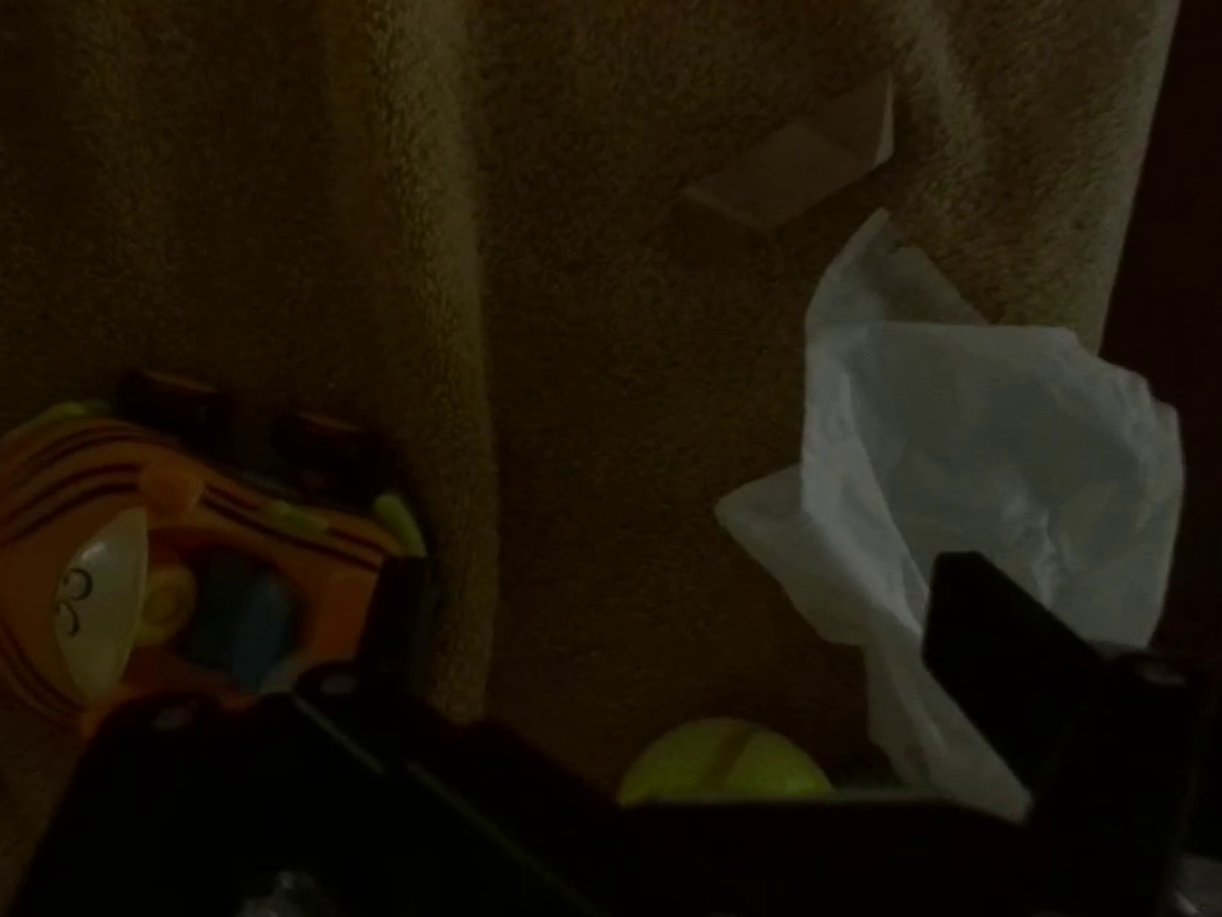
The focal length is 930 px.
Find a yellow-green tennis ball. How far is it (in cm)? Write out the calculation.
Position in the image: (719, 759)
Edges: (634, 762), (805, 755)
Size in pixels = sqrt((805 - 634)^2 + (762 - 755)^2) = 171 px
Physical size: about 4.6 cm
Depth = focal length * physical size / size in pixels = 930 * 4.6 / 171 = 25.0 cm
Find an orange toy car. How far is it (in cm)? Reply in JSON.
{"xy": [164, 571], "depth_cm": 22.2}
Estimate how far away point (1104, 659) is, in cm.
12.3
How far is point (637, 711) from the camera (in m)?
0.28
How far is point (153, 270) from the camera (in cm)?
25.3
